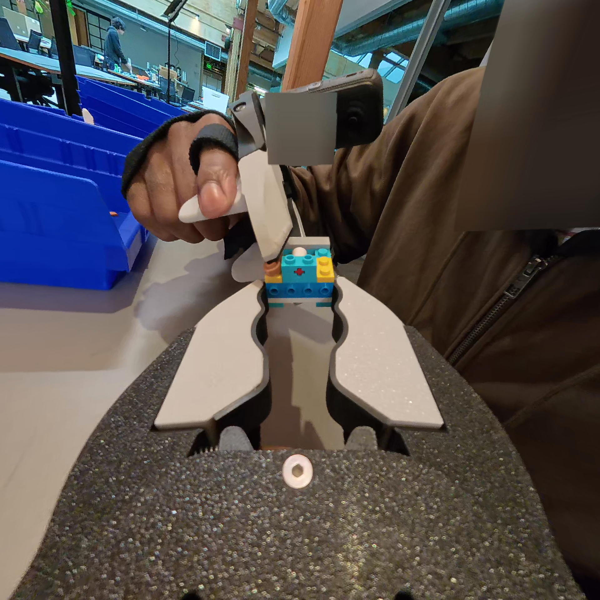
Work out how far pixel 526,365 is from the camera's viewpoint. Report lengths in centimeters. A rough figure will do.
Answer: 20 centimeters
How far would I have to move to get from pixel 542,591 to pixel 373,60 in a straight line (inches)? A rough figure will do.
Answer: 241 inches
